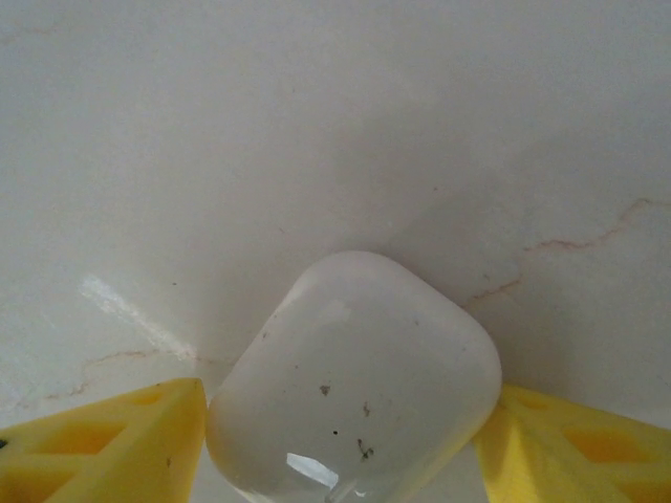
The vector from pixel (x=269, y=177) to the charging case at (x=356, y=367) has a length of 0.043 m.
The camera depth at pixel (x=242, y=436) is 0.078 m.
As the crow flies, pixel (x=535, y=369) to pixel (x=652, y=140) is 0.050 m.
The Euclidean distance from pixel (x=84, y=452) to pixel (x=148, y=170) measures 0.057 m.
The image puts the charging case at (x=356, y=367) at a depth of 0.074 m.
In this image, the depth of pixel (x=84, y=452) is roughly 0.071 m.
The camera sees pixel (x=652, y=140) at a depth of 0.076 m.
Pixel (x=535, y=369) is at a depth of 0.088 m.
